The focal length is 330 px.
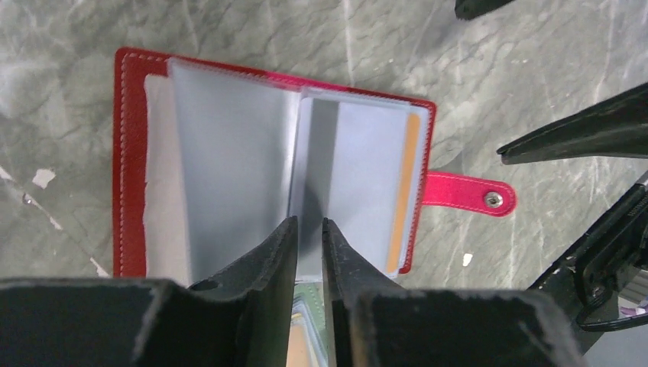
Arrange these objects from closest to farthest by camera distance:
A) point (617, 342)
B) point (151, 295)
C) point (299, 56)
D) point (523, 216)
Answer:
point (151, 295) → point (299, 56) → point (523, 216) → point (617, 342)

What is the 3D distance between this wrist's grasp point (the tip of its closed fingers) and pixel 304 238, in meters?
0.013

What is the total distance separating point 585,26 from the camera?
0.780 ft

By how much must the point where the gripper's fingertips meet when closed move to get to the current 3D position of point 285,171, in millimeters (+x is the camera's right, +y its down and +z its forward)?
(-11, -24, 4)

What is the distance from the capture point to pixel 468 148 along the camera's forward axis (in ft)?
0.703

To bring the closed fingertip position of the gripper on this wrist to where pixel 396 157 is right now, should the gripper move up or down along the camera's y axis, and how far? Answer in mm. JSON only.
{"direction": "up", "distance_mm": 32}

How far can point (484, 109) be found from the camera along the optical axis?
0.699 feet

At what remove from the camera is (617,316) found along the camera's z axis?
344 mm

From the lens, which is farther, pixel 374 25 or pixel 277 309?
pixel 374 25

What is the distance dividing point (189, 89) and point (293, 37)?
0.058 m

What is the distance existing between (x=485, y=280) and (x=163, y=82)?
248mm

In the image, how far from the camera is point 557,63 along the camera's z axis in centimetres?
23.4

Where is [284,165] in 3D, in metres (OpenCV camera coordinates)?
(-0.018, -0.009, 0.153)

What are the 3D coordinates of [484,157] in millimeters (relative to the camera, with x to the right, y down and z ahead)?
(109, -19, 222)

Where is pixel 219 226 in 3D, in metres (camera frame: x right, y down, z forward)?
(-0.043, 0.017, 0.137)

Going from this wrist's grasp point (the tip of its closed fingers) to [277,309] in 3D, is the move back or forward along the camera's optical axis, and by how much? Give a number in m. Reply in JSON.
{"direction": "back", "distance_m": 0.066}

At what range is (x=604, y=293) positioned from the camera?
0.996 ft

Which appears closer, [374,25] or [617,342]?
[374,25]

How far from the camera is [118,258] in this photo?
140mm

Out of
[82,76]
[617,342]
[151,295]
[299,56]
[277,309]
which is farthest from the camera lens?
[617,342]

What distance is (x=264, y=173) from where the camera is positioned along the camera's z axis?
0.481 feet

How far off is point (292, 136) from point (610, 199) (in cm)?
31.8

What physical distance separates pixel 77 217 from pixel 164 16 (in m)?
0.089

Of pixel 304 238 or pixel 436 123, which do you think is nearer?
pixel 304 238

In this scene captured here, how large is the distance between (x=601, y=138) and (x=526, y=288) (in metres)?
0.228

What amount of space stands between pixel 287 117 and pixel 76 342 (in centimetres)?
12.8

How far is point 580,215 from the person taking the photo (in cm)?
28.5
